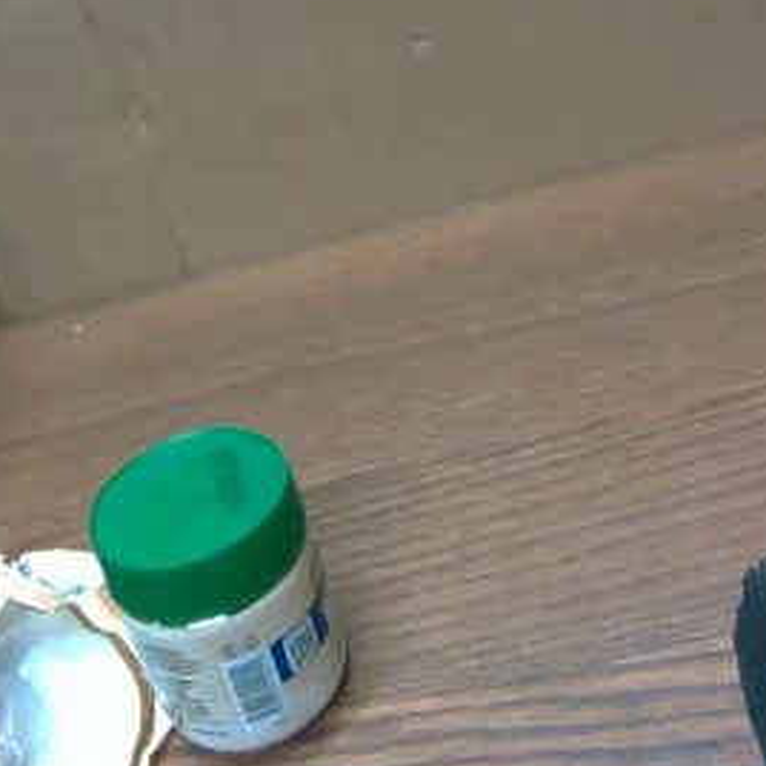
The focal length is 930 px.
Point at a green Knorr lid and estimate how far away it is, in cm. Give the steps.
Location: (195, 515)
Opposite edges: (100, 563), (295, 490)
Span in the image = sqrt((295 - 100)**2 + (563 - 490)**2) = 208 px
Real span ~ 6.2 cm
Distance from the camera = focal length * real span / span in the image = 930 * 6.2 / 208 = 27.7 cm
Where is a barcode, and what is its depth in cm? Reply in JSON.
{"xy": [252, 673], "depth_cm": 28.0}
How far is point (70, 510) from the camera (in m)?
0.456
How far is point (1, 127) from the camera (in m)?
0.628
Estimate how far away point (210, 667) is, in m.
0.277
